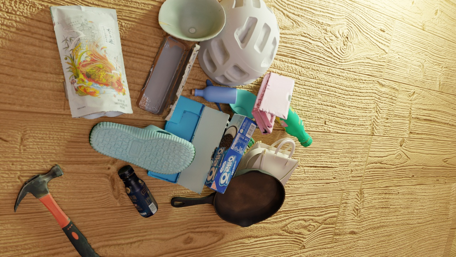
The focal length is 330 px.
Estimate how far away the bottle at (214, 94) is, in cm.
95.8
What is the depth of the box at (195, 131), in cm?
93.7
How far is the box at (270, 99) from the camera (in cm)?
99.1
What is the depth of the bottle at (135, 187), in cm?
90.8
